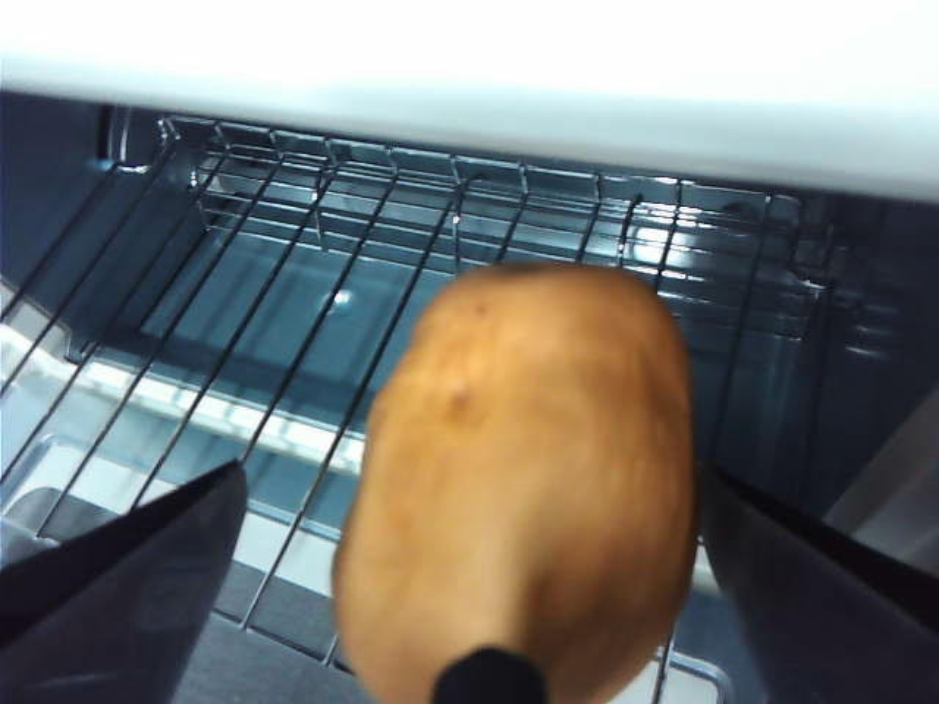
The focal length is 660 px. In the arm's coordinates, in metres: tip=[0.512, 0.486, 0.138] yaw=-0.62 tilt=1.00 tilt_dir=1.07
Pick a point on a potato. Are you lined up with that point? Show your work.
Potato: at (528, 470)
Going straight down, the gripper lands at: (480, 477)
Gap right in the picture ≈ 0.013 m
Gap up in the picture ≈ -0.019 m
Picture right, in the arm's axes = (cos(yaw), sin(yaw)) = (cos(-0.62), sin(-0.62)) = (0.814, -0.581)
Picture up, in the arm's axes = (-sin(yaw), cos(yaw)) = (0.581, 0.814)
Move = gap right × picture right + gap up × picture up = 0.013 × (0.814, -0.581) + (-0.019) × (0.581, 0.814) = (0.000, -0.023) m
Goal = tip + move = (0.512, 0.486) + (0.000, -0.023) = (0.512, 0.463) m
Length of the move = √(0.000² + (-0.023)²) = 0.023 m
Lined up (within 0.02 m)? 0.023 ≥ 0.02, so no
